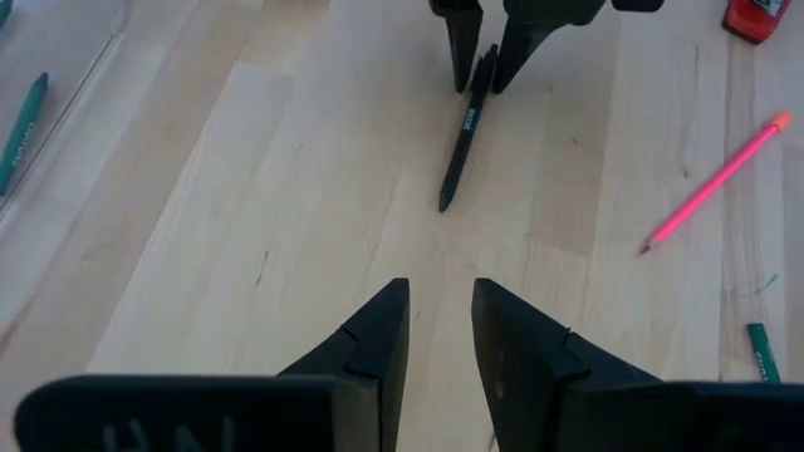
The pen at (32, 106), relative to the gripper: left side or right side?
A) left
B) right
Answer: A
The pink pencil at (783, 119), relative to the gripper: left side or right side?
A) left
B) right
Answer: B
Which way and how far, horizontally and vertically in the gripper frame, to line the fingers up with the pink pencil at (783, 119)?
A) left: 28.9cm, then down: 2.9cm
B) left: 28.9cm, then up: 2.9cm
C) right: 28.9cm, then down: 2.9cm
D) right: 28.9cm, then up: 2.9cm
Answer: D
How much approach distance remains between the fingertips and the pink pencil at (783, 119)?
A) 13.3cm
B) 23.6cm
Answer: B
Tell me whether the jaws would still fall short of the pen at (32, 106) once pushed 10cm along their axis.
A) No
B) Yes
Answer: B
